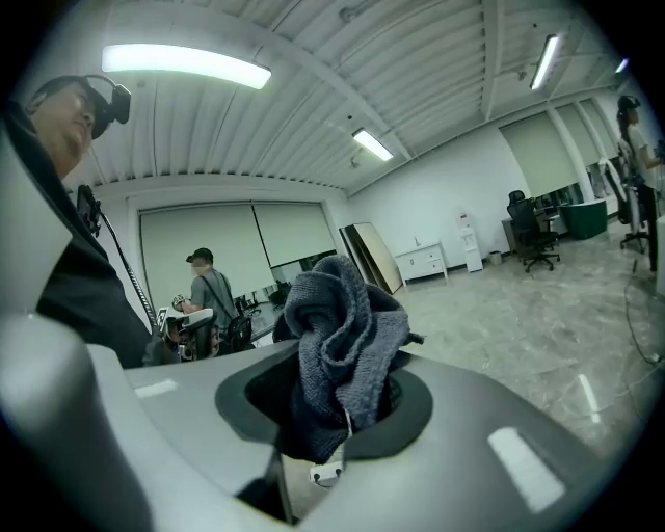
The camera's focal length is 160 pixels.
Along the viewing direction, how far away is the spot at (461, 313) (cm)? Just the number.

156.3

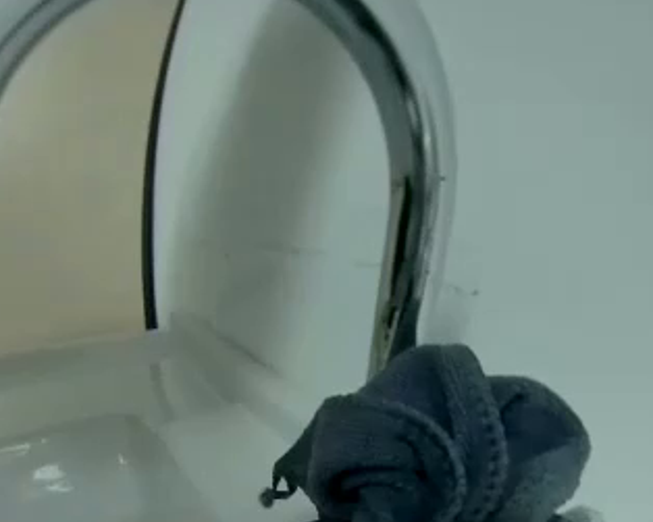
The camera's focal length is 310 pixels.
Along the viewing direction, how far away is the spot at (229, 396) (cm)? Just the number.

36.1

